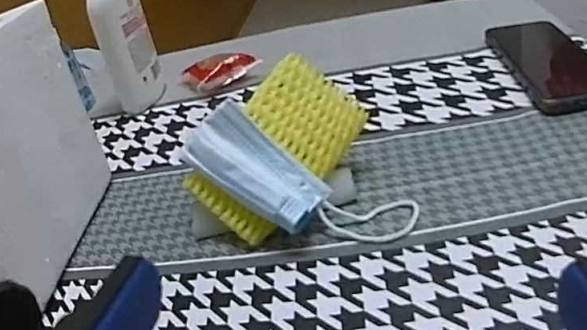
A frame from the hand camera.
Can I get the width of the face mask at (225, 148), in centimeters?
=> 4.1 centimeters
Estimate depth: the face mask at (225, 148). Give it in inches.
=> 11.1 inches
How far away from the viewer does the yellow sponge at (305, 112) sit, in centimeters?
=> 30.9 centimeters
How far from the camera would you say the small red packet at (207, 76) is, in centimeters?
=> 48.0 centimeters
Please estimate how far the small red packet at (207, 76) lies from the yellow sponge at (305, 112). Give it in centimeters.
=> 21.3 centimeters
